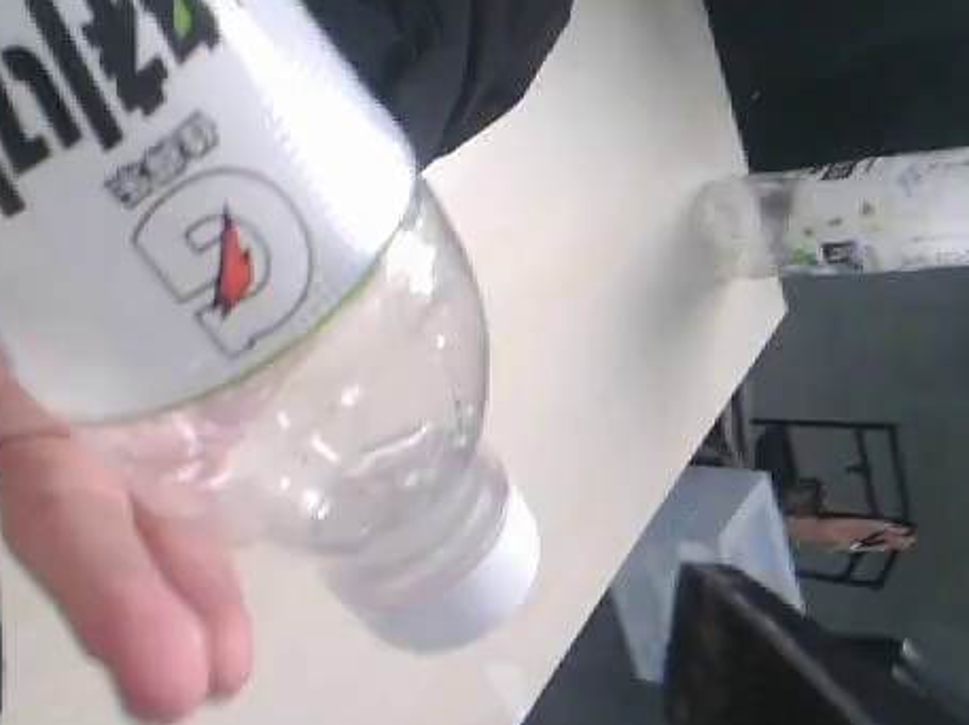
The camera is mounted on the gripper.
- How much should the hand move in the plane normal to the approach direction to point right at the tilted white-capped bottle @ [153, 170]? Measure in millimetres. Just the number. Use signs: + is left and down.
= (+21, -51)
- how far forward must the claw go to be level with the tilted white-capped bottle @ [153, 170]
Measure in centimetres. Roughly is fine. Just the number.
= 1
